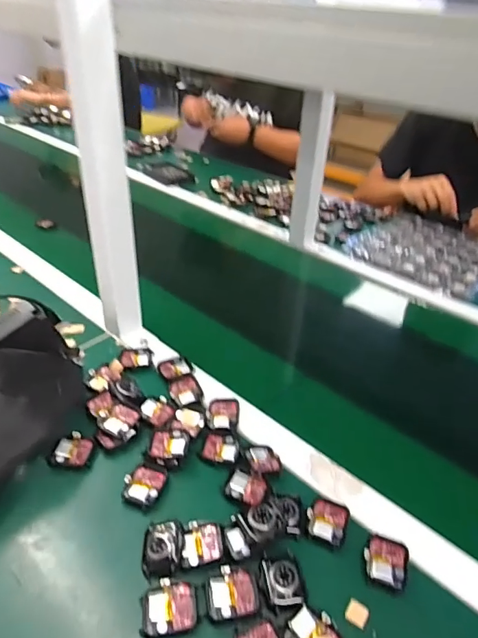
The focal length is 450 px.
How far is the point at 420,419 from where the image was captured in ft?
3.473

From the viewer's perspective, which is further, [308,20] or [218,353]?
[218,353]

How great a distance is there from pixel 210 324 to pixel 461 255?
58.5cm

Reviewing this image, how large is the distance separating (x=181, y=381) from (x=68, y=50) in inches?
15.46

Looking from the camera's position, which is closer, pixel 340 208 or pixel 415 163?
pixel 340 208

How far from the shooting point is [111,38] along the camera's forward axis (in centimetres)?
46.3

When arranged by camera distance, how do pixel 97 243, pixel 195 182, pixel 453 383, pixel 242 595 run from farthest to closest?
pixel 195 182
pixel 453 383
pixel 97 243
pixel 242 595

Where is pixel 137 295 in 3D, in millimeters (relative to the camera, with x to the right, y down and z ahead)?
(-144, -33, 641)

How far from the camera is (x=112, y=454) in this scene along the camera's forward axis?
499 millimetres

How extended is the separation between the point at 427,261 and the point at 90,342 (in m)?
0.667

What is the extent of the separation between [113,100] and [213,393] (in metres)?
0.359

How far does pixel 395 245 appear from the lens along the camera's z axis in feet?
3.123

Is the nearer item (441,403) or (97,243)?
(97,243)

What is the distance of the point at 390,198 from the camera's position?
1.166 m

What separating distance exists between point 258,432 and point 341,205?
0.789 m

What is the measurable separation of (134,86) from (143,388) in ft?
6.277

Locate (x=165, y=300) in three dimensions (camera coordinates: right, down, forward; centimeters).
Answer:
(-11.0, -2.9, 68.5)

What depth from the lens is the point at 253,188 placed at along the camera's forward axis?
1.162 metres

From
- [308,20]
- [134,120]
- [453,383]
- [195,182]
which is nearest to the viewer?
[308,20]

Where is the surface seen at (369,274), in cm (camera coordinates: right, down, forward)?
(26.1, -8.9, 89.2)

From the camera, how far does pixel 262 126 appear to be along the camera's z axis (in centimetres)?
139.5

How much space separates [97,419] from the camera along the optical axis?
1.698 ft

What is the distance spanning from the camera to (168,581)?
388 millimetres
